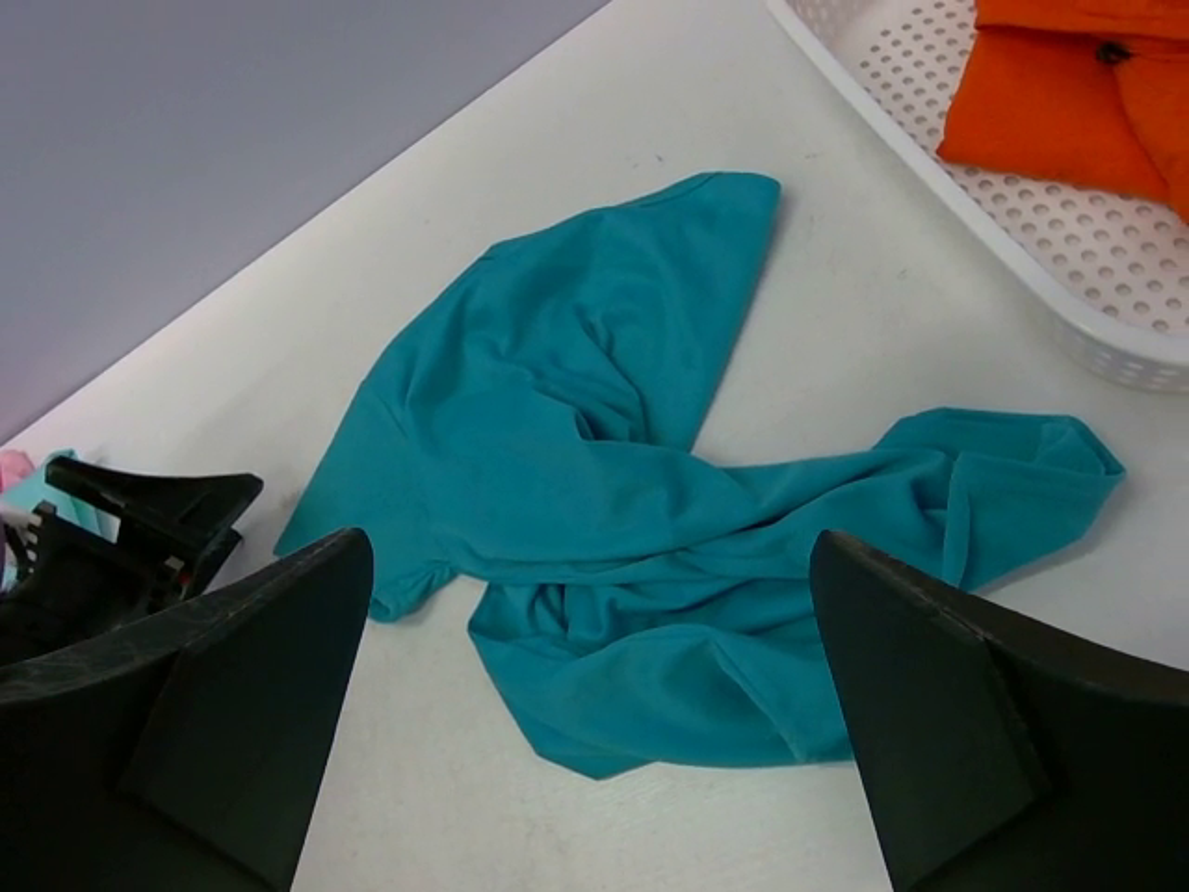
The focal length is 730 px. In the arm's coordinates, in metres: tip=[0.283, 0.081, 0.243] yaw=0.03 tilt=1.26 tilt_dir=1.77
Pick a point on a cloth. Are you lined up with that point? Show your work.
Cloth: pixel (509, 450)
Where the gripper would land, going straight down: (812, 637)
Error right in the picture ≈ -0.160 m
Error up in the picture ≈ 0.113 m
Picture right, in the arm's axes = (cos(yaw), sin(yaw)) = (cos(0.03), sin(0.03)) = (1.000, 0.030)
Picture up, in the arm's axes = (-sin(yaw), cos(yaw)) = (-0.030, 1.000)
Move = error right × picture right + error up × picture up = -0.160 × (1.000, 0.030) + 0.113 × (-0.030, 1.000) = (-0.163, 0.108) m
New position = tip + move = (0.283, 0.081) + (-0.163, 0.108) = (0.120, 0.189) m
Length of the move = √((-0.163)² + 0.108²) = 0.196 m
Lined up (within 0.02 m)? 0.196 ≥ 0.02, so no
